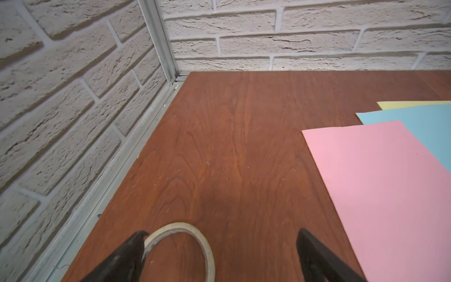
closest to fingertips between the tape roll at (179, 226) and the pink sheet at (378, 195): the tape roll
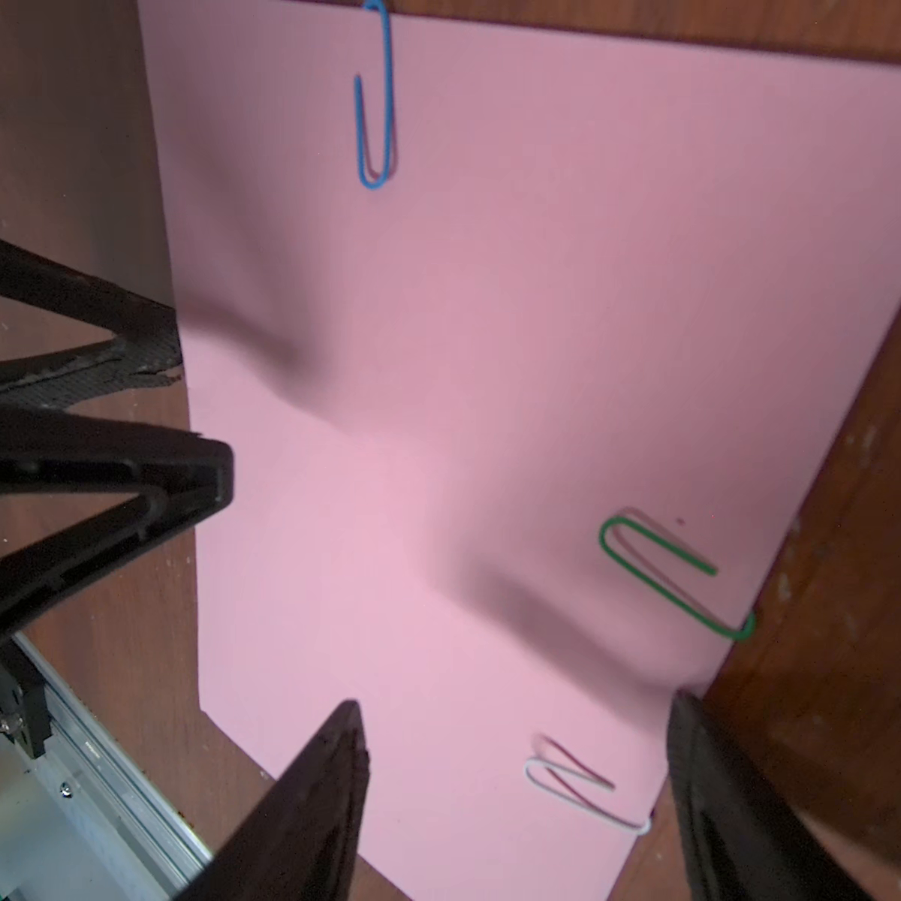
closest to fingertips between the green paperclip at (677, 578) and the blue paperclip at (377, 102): the green paperclip
